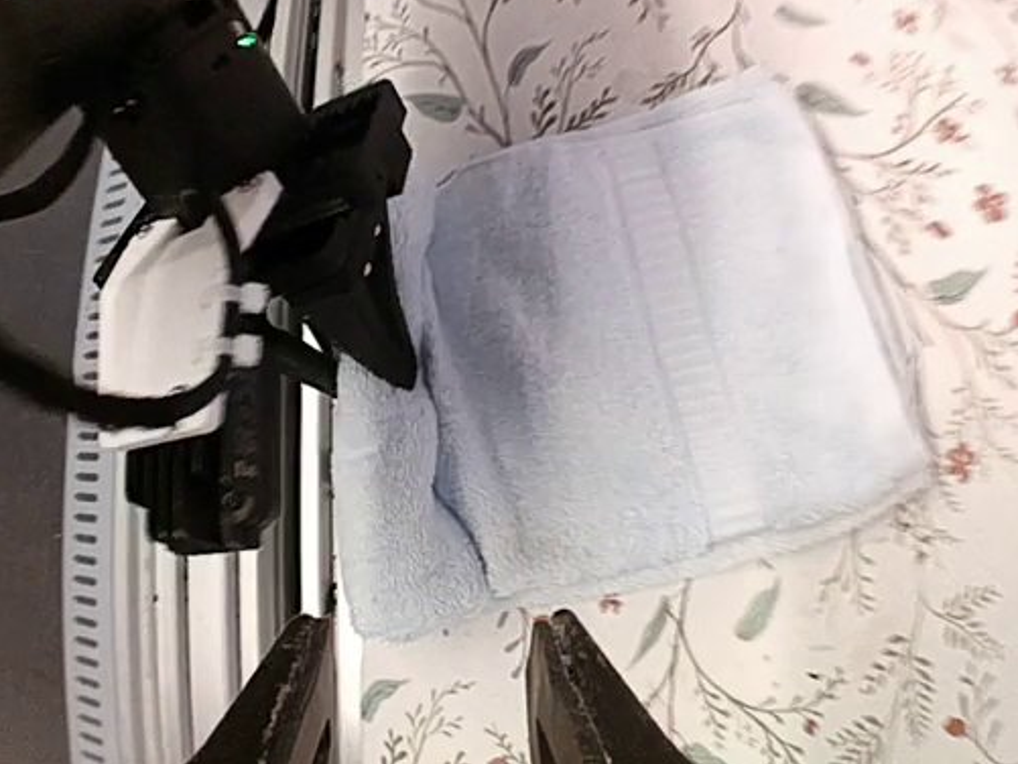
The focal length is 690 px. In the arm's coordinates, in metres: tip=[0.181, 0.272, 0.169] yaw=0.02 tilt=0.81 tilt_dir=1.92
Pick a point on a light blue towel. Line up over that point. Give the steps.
Light blue towel: at (659, 395)
Spot straight below the gripper: (573, 558)
Gap right in the picture ~ 0.036 m
Gap up in the picture ~ 0.058 m
Picture right, in the arm's axes = (cos(yaw), sin(yaw)) = (cos(0.02), sin(0.02)) = (1.000, 0.020)
Picture up, in the arm's axes = (-sin(yaw), cos(yaw)) = (-0.020, 1.000)
Move = gap right * picture right + gap up * picture up = 0.036 * (1.000, 0.020) + 0.058 * (-0.020, 1.000) = (0.035, 0.059) m
Goal = tip + move = (0.181, 0.272) + (0.035, 0.059) = (0.216, 0.331) m
Distance to move = sqrt(0.035**2 + 0.059**2) = 0.069 m
Lined up to begin with (within 0.02 m)? 0.069 >= 0.02, so no
